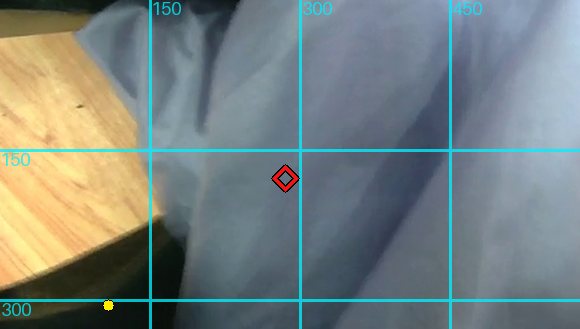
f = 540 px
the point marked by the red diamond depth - 9.1 cm
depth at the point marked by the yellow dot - 8.5 cm
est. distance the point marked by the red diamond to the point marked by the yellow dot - 3.3 cm
